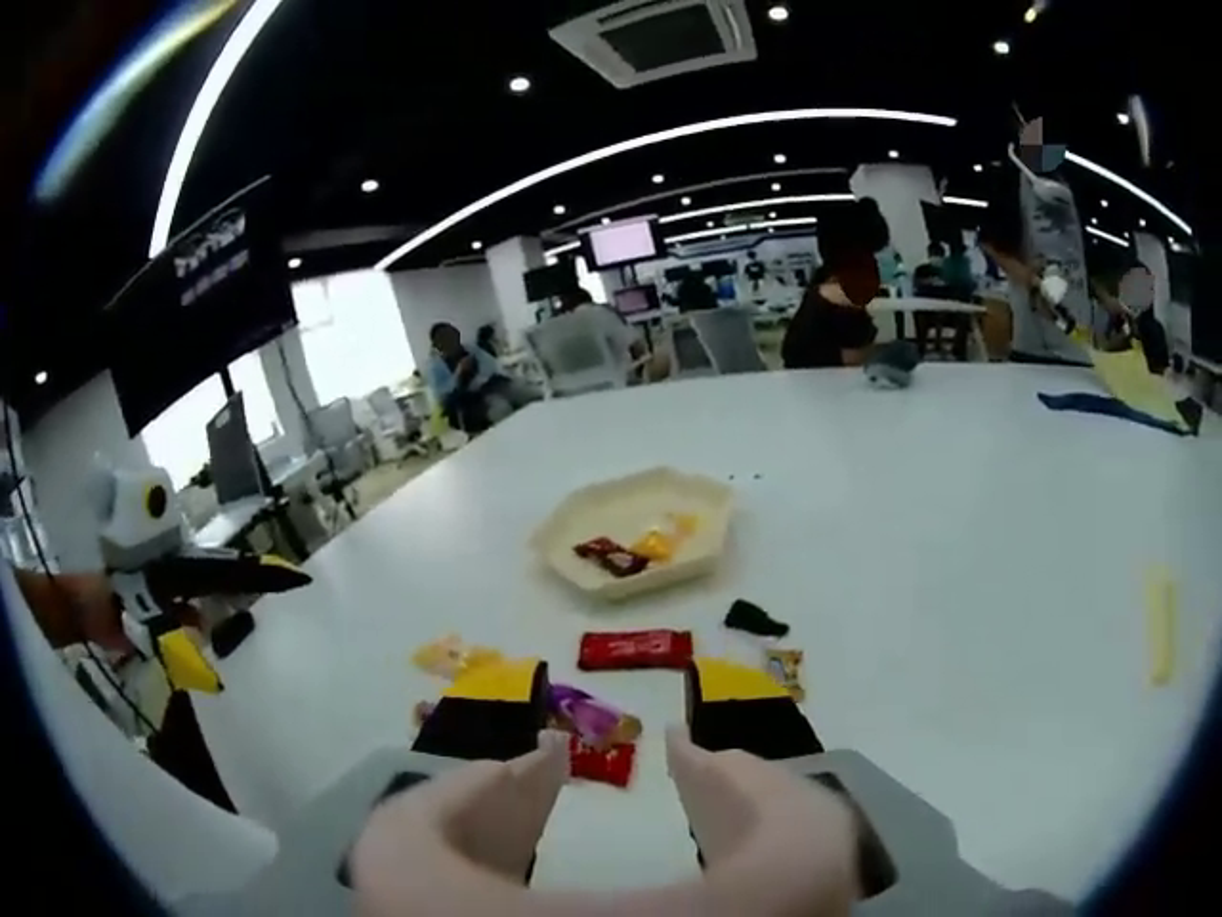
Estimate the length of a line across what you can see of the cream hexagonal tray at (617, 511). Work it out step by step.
True size ≈ 19.9 cm
Opposite edges: (541, 559), (729, 509)
Size in pixels = √((729 − 541)² + (559 − 509)²) = 195 px
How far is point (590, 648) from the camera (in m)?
0.28
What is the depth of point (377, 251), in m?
4.14
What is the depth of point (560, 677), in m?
0.27
